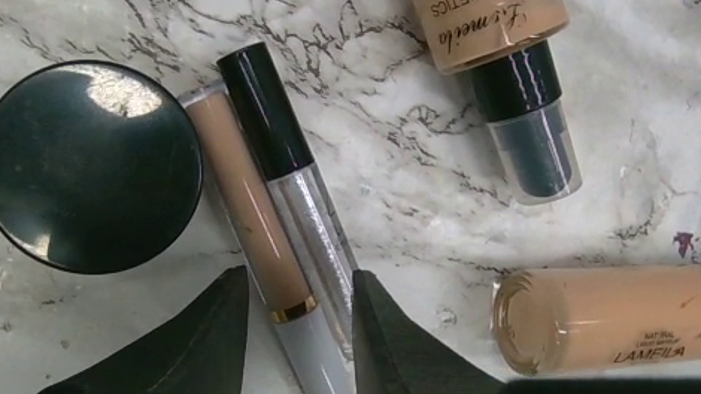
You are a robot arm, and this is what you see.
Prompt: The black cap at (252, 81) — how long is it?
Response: about 33 mm

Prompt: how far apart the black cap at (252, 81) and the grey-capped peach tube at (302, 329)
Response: about 68 mm

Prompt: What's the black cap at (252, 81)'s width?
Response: about 13 mm

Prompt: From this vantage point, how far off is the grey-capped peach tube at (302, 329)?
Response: about 162 mm

